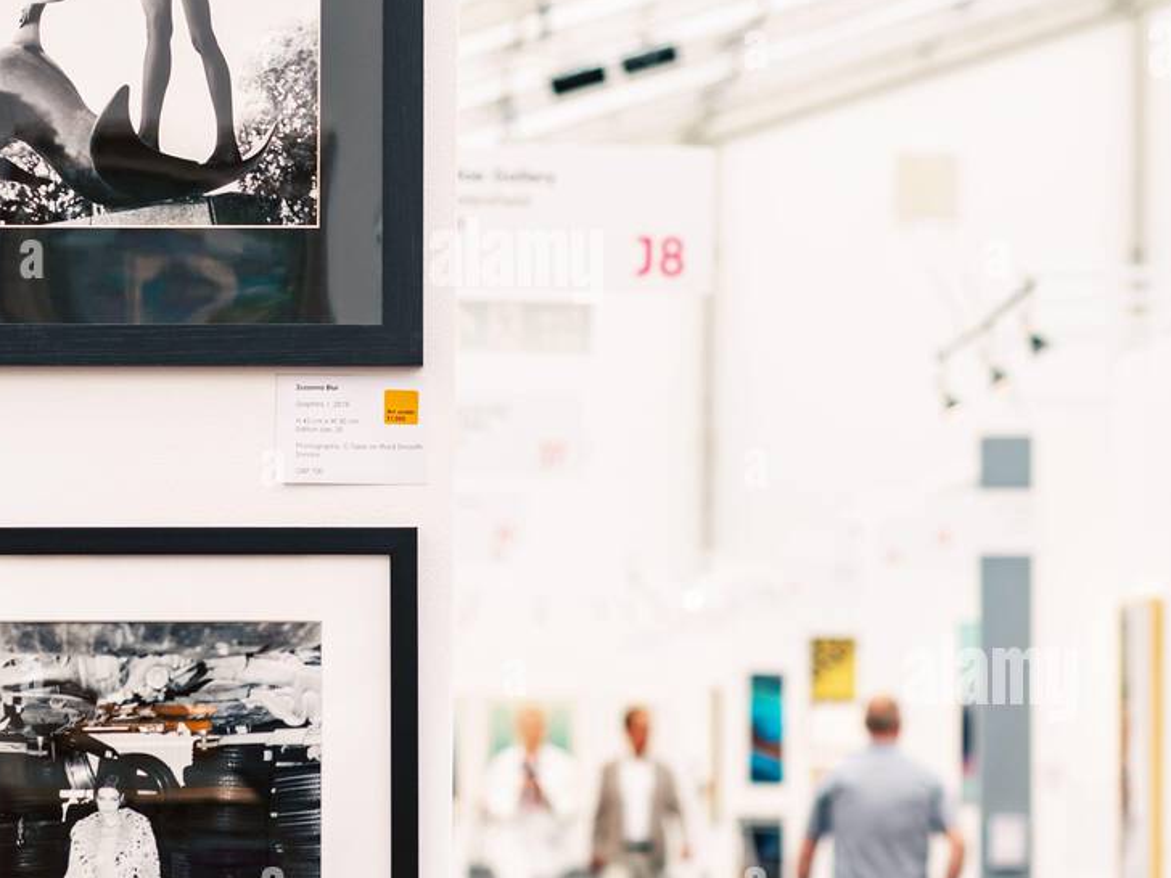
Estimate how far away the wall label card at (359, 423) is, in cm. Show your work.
Endpoints: (274, 429), (425, 429)
Real size ≈ 12.9 cm
Size in the image = 425 - 274 = 151 px
Focal length ≈ 2880 px
Distance from the camera = focal length · real size / size in the image = 2880 · 12.9 / 151 = 246.0 cm
